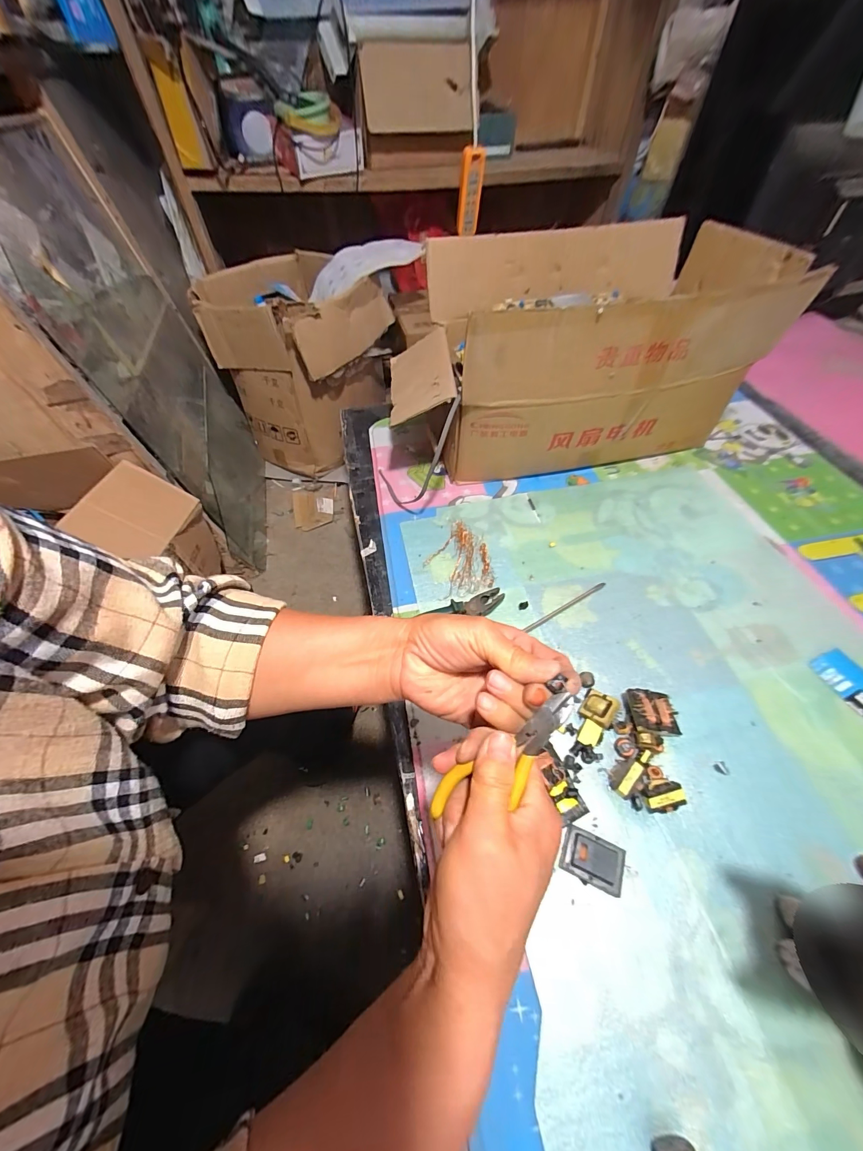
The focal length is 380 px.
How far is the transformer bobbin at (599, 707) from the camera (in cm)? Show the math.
Edge pixels: (582, 701), (615, 717)
Actual size ~ 4.5 cm
Size in the image = sqrt((615 - 582)**2 + (717 - 701)**2) = 37 px
Distance from the camera = focal length * actual size / size in the image = 380 * 4.5 / 37 = 46.2 cm
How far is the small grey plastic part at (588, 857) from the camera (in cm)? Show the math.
Edge pixels: (562, 847), (623, 874)
Actual size ~ 6.8 cm
Size in the image = sqrt((623 - 562)**2 + (874 - 847)**2) = 67 px
Distance from the camera = focal length * actual size / size in the image = 380 * 6.8 / 67 = 38.6 cm
